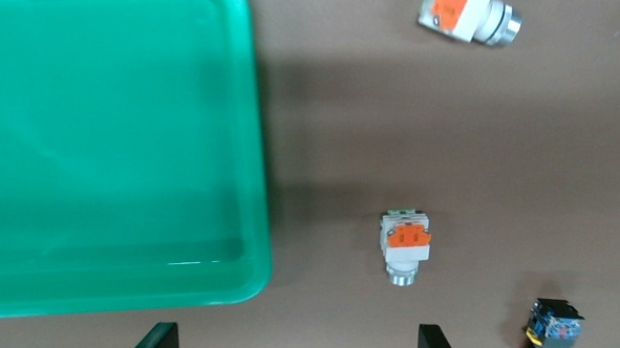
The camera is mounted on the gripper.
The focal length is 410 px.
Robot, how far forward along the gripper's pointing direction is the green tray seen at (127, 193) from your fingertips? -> The approach-axis offset between the TCP and the green tray is 6.9in.
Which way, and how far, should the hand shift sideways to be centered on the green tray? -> Taken left-right from the claw, the green tray is located 6.1in left.
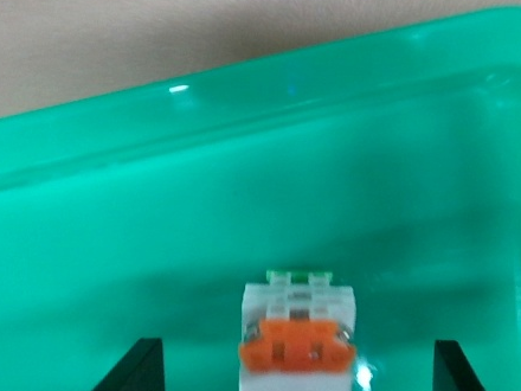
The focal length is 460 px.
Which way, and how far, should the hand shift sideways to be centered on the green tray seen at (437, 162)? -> Taken left-right from the claw, the green tray is located 1.9in right.
